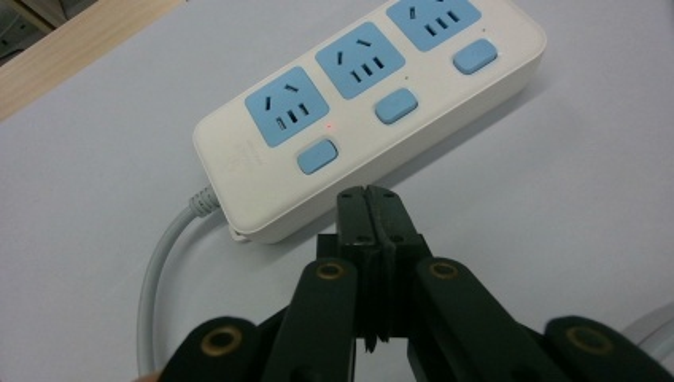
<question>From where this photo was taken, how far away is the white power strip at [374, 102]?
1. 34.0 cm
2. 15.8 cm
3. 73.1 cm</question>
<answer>2</answer>
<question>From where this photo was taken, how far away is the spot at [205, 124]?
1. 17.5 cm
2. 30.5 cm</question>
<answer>1</answer>
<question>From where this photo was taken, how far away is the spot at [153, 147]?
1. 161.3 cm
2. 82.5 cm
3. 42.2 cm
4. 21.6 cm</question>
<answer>4</answer>
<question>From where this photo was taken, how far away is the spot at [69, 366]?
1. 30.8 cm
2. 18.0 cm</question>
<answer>2</answer>
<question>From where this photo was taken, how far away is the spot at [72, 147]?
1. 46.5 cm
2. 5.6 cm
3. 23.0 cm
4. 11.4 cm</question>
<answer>3</answer>
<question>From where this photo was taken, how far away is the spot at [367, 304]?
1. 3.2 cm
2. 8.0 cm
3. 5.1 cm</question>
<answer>2</answer>
